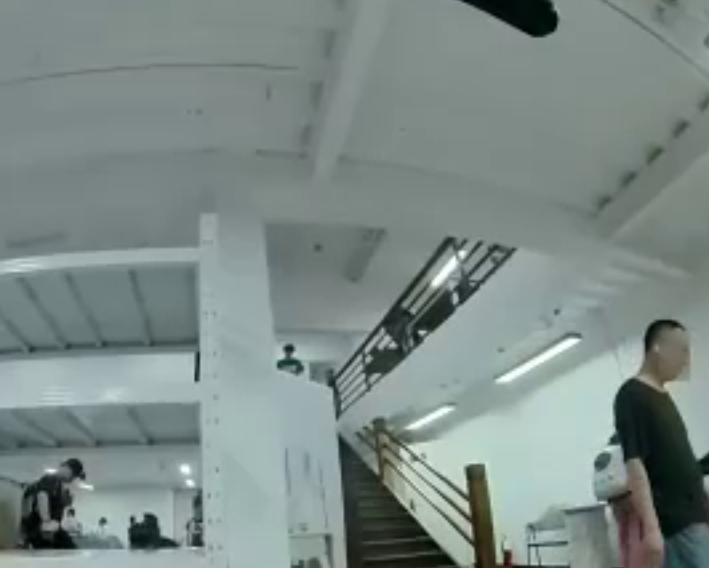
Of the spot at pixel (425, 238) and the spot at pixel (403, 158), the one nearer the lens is the spot at pixel (403, 158).
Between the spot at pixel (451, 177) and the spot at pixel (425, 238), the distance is 7.7 ft.
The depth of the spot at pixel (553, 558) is 11.7 ft.
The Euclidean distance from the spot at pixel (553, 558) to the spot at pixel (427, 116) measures 13.8 ft.
